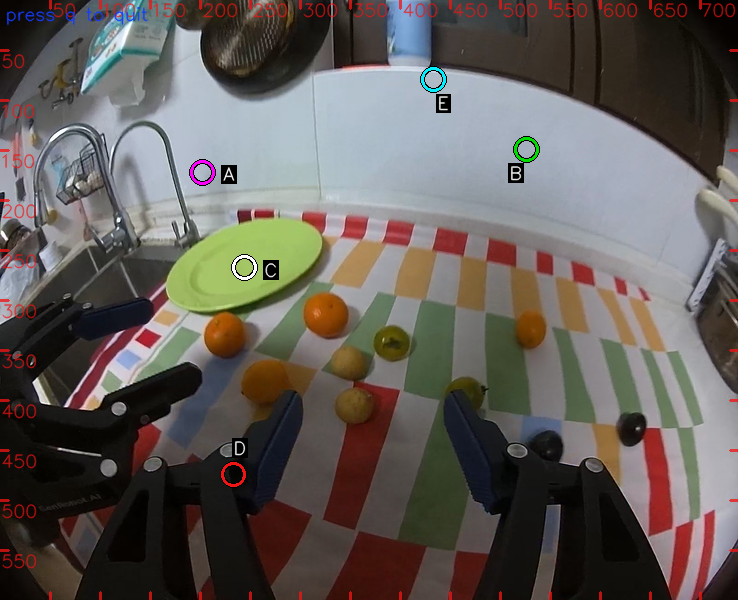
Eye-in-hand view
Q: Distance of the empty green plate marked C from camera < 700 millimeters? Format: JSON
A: {"answer": true}
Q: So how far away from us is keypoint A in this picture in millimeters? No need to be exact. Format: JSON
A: {"answer_mm": 420}
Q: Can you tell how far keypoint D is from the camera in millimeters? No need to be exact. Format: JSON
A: {"answer_mm": 64}
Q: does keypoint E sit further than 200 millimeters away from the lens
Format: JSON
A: {"answer": true}
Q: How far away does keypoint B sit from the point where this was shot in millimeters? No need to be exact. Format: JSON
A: {"answer_mm": 282}
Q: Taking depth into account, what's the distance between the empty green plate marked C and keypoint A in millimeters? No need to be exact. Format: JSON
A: {"answer_mm": 277}
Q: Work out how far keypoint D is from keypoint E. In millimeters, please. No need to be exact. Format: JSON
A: {"answer_mm": 405}
